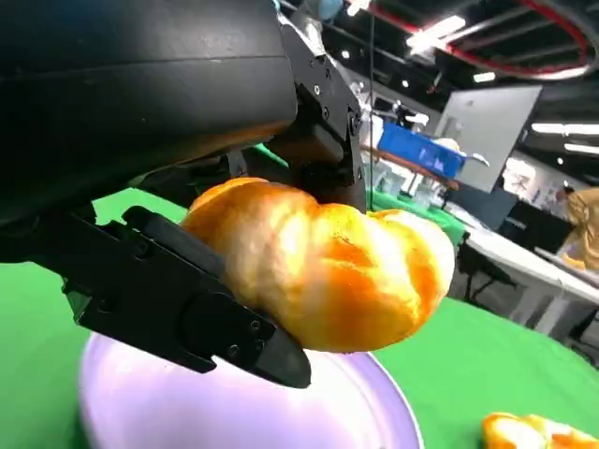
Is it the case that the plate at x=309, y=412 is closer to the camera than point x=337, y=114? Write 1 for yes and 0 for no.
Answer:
0
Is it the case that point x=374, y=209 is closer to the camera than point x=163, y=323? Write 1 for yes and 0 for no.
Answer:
0
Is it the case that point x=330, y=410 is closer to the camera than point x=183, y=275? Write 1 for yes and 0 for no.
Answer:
0
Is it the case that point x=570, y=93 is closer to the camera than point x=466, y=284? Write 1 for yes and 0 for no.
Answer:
0
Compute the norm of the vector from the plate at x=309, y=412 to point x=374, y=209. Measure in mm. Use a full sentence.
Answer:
The distance of the plate at x=309, y=412 from point x=374, y=209 is about 700 millimetres.
